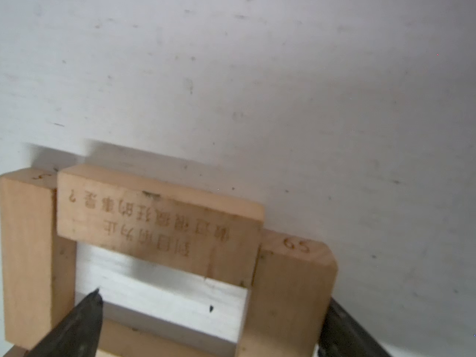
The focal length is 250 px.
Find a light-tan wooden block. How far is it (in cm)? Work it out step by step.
Pixel: (192, 230)
Opposite edges: (57, 201), (258, 246)
Span in the image = √((258 − 57)² + (246 − 201)²) = 206 px
Real span ≈ 6.3 cm
Distance from the camera = focal length × real span ÷ span in the image = 250 × 6.3 ÷ 206 = 7.6 cm
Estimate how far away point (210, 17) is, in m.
0.08
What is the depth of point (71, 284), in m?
0.10
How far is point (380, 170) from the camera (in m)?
0.08
